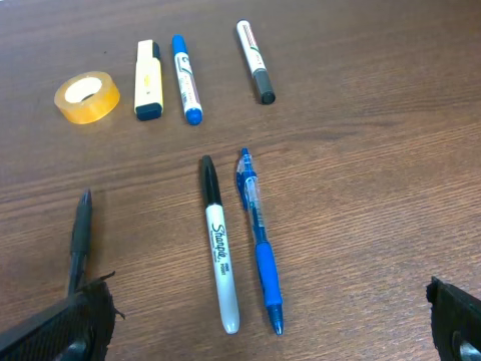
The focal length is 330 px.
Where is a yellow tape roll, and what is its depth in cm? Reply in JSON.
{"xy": [88, 95], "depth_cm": 30.9}
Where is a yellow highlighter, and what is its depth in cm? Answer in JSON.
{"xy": [148, 85], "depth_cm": 31.5}
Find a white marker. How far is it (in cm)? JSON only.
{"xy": [217, 231], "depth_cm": 22.1}
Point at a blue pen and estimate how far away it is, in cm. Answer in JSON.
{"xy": [247, 175], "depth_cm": 25.1}
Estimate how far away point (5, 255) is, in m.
0.23
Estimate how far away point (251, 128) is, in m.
0.29
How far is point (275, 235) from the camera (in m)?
0.23
